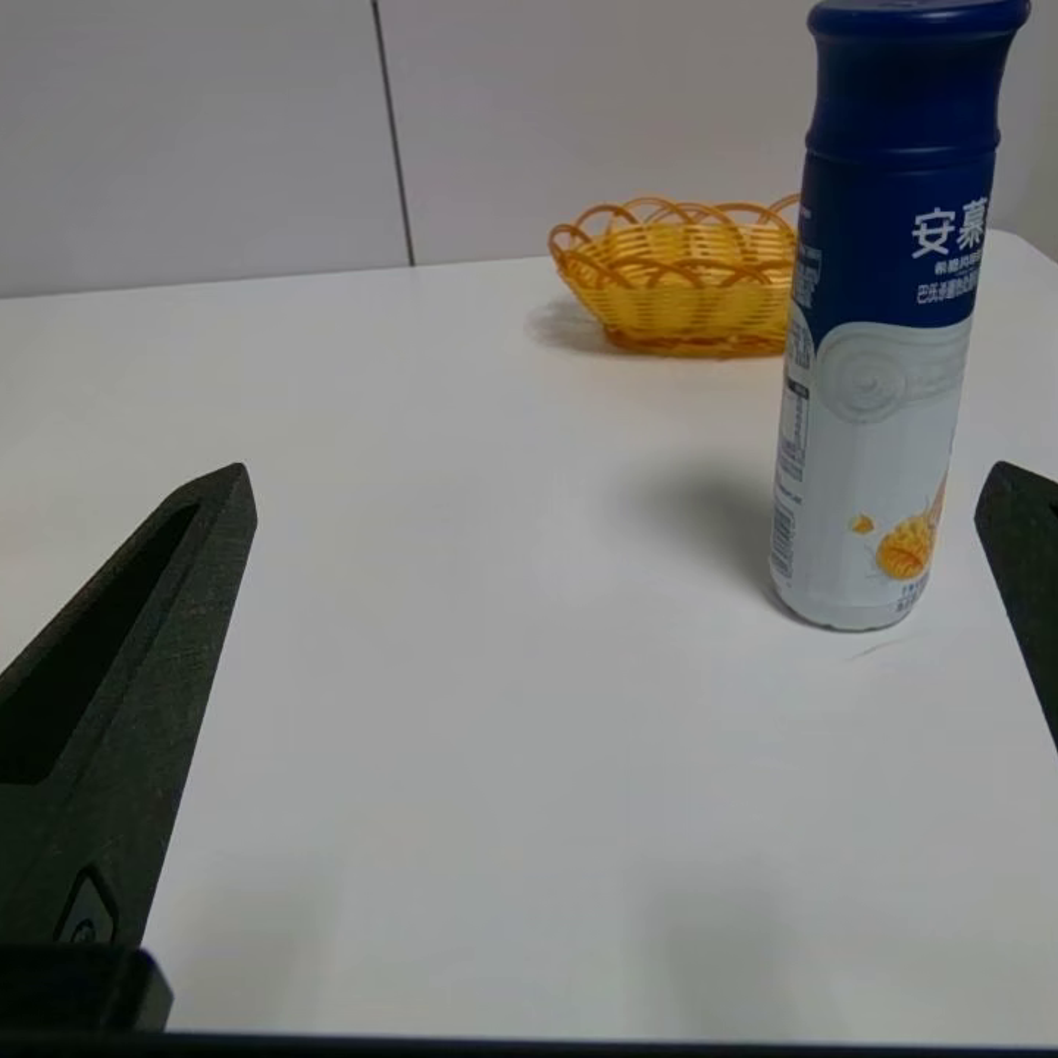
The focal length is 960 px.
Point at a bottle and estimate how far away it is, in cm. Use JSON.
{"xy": [911, 53], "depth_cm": 21.3}
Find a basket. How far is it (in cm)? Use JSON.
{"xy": [676, 274], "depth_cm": 47.7}
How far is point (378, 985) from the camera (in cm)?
22.1
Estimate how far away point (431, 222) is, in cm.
63.5
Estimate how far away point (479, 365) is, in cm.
50.4
